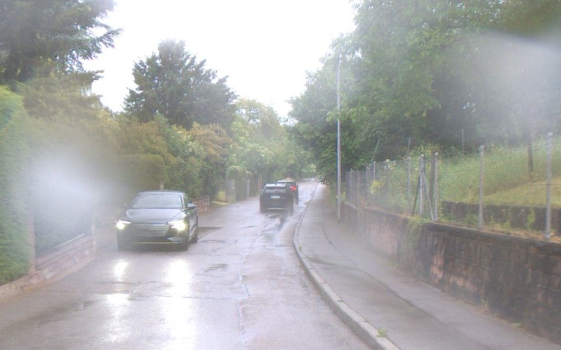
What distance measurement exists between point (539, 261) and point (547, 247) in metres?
0.27

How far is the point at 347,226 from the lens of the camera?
30.4m

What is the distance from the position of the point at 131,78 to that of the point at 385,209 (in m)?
26.9

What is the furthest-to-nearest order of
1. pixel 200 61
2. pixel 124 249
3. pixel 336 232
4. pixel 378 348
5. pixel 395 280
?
1. pixel 200 61
2. pixel 336 232
3. pixel 124 249
4. pixel 395 280
5. pixel 378 348

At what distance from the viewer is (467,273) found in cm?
1273

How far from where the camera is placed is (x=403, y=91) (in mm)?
27546

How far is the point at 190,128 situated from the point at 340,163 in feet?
37.1

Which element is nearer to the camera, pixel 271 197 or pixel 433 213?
pixel 433 213

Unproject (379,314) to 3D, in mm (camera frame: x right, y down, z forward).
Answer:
(1200, 1619, 11024)

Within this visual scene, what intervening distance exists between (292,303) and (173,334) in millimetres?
3459

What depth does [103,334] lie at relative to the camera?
9886mm

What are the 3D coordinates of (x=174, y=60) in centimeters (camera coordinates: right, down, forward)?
(-544, -563, 4614)

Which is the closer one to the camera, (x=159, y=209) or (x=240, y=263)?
(x=240, y=263)

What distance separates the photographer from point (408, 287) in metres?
14.1

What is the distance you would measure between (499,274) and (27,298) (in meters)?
6.53

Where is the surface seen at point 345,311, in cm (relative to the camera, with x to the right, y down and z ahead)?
(85, 171, 1184)

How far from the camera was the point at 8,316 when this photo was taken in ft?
35.7

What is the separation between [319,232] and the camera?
28433 millimetres

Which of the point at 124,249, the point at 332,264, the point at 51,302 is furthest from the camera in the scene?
the point at 124,249

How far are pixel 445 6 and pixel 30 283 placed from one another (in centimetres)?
1455

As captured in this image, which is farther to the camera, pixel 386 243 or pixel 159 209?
pixel 159 209

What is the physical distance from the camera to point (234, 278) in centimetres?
1651

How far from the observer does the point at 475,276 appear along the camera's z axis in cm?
1233
